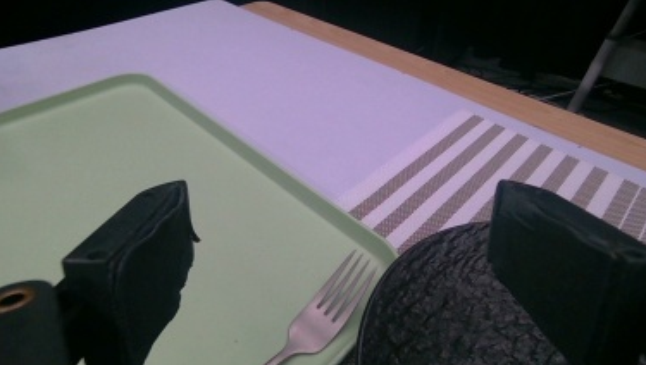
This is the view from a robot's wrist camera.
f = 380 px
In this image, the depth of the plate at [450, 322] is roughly 21 cm.
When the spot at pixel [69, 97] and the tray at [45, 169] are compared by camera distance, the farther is the spot at pixel [69, 97].
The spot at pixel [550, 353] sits 20 cm from the camera.
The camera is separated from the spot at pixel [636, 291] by 6 cm.
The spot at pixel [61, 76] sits 43 cm from the camera.
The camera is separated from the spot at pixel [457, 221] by 28 cm.
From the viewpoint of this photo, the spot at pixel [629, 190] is 31 cm away.
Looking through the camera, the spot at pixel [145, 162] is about 31 cm away.
